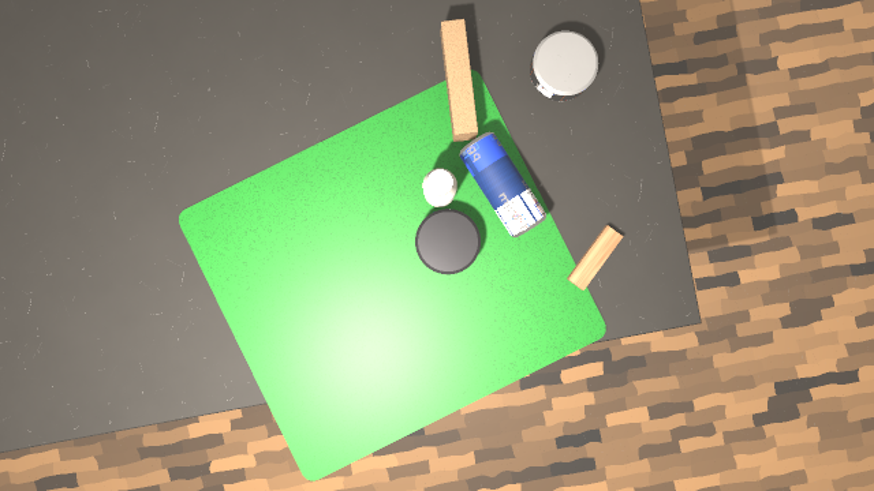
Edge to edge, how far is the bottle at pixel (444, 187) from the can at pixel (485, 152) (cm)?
2.4
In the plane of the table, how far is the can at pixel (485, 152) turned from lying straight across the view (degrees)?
57
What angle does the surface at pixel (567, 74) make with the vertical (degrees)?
90
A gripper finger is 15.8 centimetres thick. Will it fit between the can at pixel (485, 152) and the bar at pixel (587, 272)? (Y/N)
N
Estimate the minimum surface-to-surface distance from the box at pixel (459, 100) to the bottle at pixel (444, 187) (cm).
4.8
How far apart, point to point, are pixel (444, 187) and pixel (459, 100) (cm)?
12.7
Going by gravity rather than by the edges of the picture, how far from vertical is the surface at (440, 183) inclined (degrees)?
90
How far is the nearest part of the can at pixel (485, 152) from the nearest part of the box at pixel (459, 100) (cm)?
0.6
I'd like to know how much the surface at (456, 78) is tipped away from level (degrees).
1
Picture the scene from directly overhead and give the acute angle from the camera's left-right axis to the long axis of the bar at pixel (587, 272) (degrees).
54
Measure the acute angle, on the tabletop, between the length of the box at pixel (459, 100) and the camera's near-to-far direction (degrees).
8
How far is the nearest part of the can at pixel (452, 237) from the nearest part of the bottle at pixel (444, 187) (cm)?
0.6
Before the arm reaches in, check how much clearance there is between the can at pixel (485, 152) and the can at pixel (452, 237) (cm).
3.1
